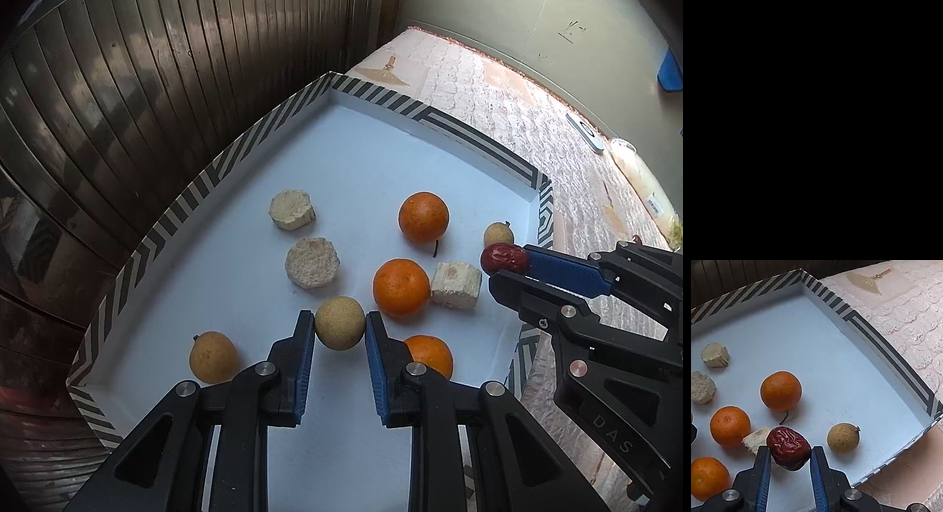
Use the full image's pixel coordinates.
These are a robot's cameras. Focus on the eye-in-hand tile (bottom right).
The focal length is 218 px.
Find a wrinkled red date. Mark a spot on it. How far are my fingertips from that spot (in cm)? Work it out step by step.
Where the fingertips would meet: pixel (787, 457), depth ≈ 12.9 cm
Wrinkled red date: pixel (789, 447), depth ≈ 11.6 cm
Ahead = object depth - fingertip depth = 11.6 - 12.9 = -1.3 cm
Right of the fingertips ≈ 0.1 cm
Down from the fingertips ≈ -0.9 cm
Straight-line distance = √(ahead² + right² + down²) = √((-1.3)² + 0.1² + (-0.9)²) = 1.6 cm
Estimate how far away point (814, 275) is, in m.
0.43
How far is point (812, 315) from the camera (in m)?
0.24
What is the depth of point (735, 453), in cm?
16.9
